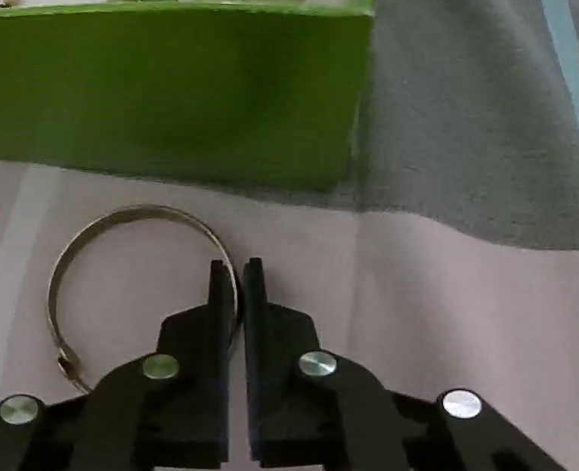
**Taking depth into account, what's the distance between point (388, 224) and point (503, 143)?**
about 5.4 centimeters

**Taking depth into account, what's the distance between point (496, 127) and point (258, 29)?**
about 10.8 centimeters

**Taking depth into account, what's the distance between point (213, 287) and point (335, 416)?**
about 5.2 centimeters

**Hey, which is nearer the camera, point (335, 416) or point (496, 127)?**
point (335, 416)

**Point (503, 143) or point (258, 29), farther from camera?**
point (503, 143)

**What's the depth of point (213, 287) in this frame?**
about 11.6 centimeters

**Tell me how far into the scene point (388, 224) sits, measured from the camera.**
about 13.9 centimeters

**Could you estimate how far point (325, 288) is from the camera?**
about 13.3 centimeters

